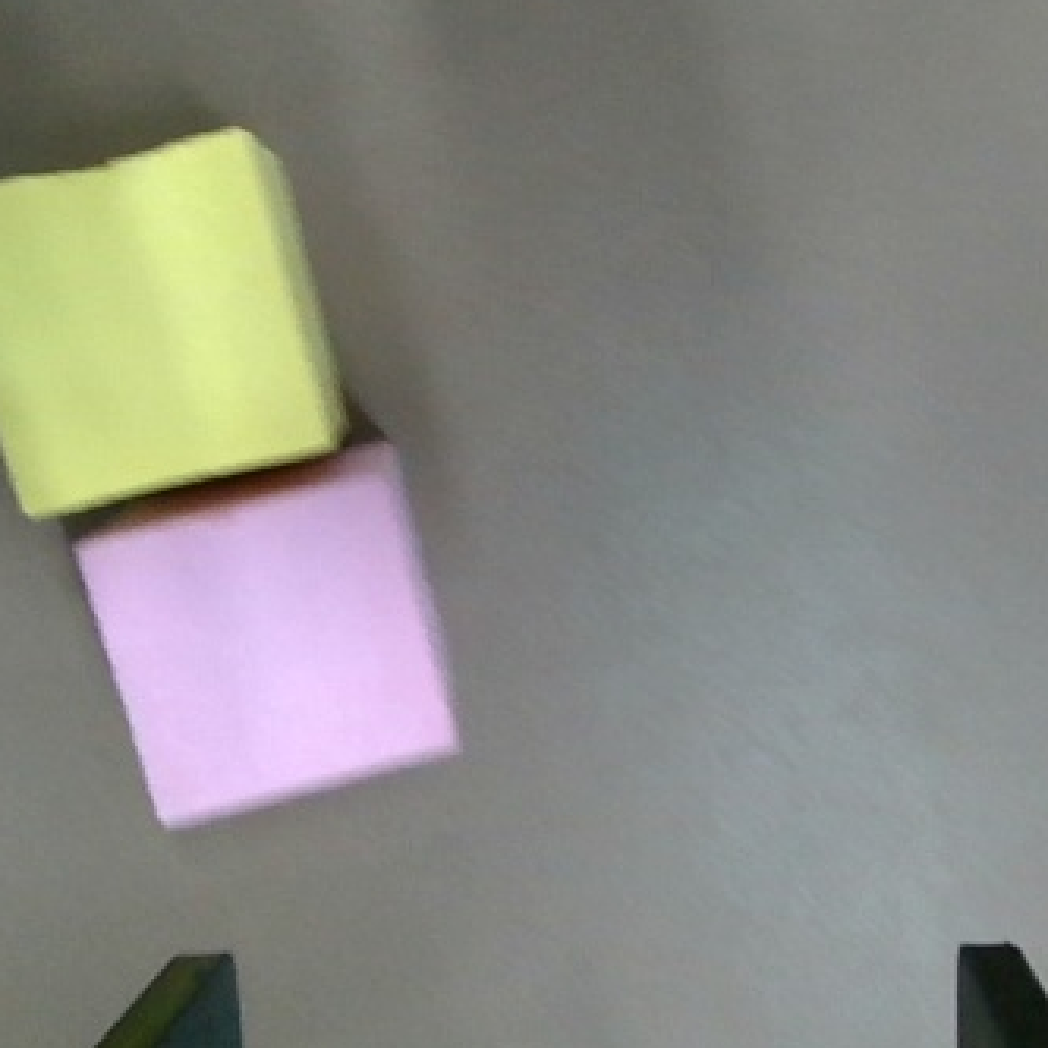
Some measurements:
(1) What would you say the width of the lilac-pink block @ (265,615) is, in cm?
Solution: 6.2 centimetres
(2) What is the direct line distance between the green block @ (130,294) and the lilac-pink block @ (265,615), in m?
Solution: 0.066 metres
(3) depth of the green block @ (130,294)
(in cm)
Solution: 22.5 centimetres
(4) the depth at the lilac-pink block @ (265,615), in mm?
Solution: 240 millimetres
